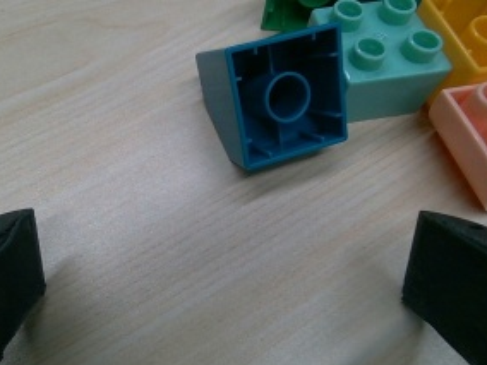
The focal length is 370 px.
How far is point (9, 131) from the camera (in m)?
0.118
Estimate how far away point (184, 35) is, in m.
0.137
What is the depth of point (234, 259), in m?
0.099
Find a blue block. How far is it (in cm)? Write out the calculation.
Position in the image: (271, 83)
Endpoints: (209, 115), (341, 84)
Apparent size = √((341 - 209)² + (115 - 84)²) = 136 px
True size ≈ 3.8 cm
Distance = focal length × true size / apparent size = 370 × 3.8 / 136 = 10.3 cm
